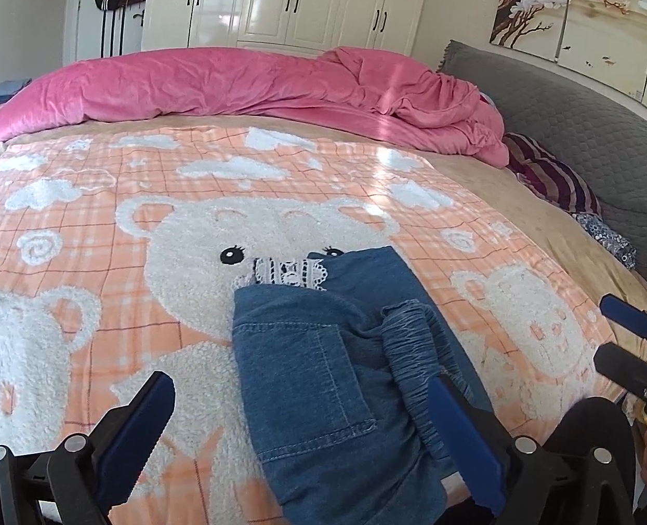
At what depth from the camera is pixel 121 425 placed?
67mm

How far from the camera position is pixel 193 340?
23.0 cm

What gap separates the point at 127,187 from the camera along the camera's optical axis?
38.7cm

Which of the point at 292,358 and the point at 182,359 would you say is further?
the point at 182,359

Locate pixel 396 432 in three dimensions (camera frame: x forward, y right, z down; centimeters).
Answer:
(15.7, 4.3, 9.4)

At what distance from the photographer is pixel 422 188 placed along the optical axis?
586mm

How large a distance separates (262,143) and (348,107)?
39.8cm

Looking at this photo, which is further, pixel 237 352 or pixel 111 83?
pixel 111 83

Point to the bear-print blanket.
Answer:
[43,270]

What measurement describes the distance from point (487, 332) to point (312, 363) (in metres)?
0.223

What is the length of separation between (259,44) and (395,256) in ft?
8.735

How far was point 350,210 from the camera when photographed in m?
0.457

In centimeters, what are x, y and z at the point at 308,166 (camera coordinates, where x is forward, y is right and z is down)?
(54.2, -2.5, -16.7)

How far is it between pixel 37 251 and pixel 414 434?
1.331 ft

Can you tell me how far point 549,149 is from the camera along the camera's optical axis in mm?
1214

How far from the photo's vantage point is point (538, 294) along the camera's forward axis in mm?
400

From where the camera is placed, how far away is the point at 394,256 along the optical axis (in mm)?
331

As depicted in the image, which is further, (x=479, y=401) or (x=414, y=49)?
(x=414, y=49)
